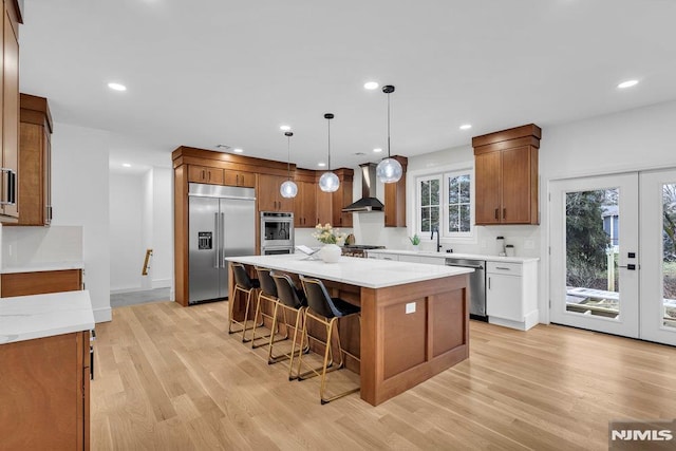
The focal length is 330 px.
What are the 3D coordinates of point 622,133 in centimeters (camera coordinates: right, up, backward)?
(332, 107, -385)

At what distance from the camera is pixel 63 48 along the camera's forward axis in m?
2.50

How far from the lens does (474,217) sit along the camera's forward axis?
5074mm

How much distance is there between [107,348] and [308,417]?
2634mm

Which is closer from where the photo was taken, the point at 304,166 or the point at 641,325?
the point at 641,325

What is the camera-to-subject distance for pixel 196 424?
2.21 m

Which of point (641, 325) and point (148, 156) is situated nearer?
point (641, 325)

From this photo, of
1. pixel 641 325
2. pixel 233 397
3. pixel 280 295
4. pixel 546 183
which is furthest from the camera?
pixel 546 183

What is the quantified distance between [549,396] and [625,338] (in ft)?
7.02

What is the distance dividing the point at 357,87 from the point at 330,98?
15.9 inches

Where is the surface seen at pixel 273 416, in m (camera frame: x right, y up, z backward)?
(-0.45, -1.33, -2.29)

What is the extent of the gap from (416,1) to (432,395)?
2755 mm

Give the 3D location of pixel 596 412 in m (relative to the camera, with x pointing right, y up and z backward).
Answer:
(1.81, -1.31, -2.32)

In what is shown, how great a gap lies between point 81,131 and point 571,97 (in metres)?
5.94

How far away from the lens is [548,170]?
440cm

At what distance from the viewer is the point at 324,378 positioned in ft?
8.59

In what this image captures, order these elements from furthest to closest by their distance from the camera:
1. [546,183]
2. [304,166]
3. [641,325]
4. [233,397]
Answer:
[304,166]
[546,183]
[641,325]
[233,397]

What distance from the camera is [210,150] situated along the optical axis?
5.67 meters

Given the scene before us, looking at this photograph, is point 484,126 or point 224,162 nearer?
point 484,126

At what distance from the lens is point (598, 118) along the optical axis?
4016 millimetres

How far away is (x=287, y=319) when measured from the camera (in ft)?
12.8

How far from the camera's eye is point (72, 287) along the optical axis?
3.65 meters

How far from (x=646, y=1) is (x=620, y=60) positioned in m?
0.80
